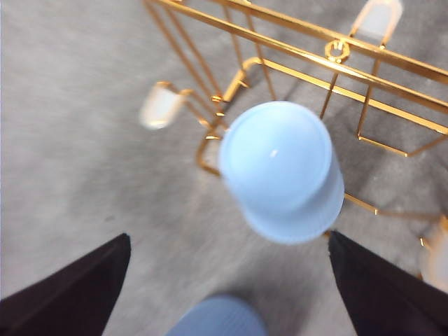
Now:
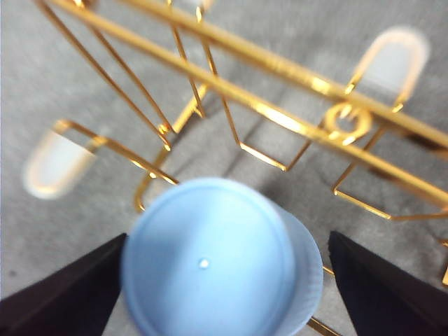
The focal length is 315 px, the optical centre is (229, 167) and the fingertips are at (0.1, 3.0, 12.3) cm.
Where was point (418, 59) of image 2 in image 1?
[395, 13]
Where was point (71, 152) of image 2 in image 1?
[170, 99]
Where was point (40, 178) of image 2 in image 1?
[153, 116]
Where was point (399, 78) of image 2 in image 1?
[382, 27]
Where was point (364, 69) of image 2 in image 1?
[359, 24]
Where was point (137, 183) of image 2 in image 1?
[198, 144]
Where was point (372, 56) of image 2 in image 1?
[364, 15]
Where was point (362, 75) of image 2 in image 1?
[357, 29]
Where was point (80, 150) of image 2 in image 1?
[175, 97]
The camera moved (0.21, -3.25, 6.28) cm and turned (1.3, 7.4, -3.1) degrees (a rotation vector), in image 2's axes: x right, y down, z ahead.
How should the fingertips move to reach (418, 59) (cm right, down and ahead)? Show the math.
Match in image 1: (395, 13)
Lens distortion: small
Corrected for the turn = (395, 13) rotated by (-1.3, -7.4, 3.1) degrees = (352, 38)
Shift in x = 352 - 418 = -66 px
Pixels from centre = 352 - 229 = 123 px
Depth = (focal length · move right - pixels from centre · move ahead) / shift = (315 · 0.21 - 123 · 6.28) / (-66) = (66.15 - 772.44) / (-66) = -706.29 / (-66) = 10.7 cm
Right of the camera = (x - centre x) · depth / focal length = (418 - 229) · 10.7 / 315 = 6.4 cm
Down from the camera = (y - centre y) · depth / focal length = (59 - 167) · 10.7 / 315 = -3.7 cm
Offset = (right, down, depth) - fingertips = (6.4, -3.7, 10.7) - (0.1, 3.0, 12.3) = (6.3, -6.7, -1.6) cm
Between the fingers? no
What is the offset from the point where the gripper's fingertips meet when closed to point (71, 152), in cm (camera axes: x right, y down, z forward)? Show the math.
Match in image 1: (170, 99)
Lens distortion: small
Corrected for the turn = (170, 99) rotated by (-1.3, -7.4, 3.1) degrees = (131, 100)
Shift in x = 131 - 71 = 60 px
Pixels from centre = 131 - 229 = -98 px
Depth = (focal length · move right - pixels from centre · move ahead) / shift = (315 · 0.21 - (-98) · 6.28) / 60 = (66.15 - (-615.44)) / 60 = 681.59 / 60 = 11.4 cm
Right of the camera = (x - centre x) · depth / focal length = (71 - 229) · 11.4 / 315 = -5.7 cm
Down from the camera = (y - centre y) · depth / focal length = (152 - 167) · 11.4 / 315 = -0.5 cm
Offset = (right, down, depth) - fingertips = (-5.7, -0.5, 11.4) - (0.1, 3.0, 12.3) = (-5.8, -3.5, -0.9) cm
Between the fingers? no
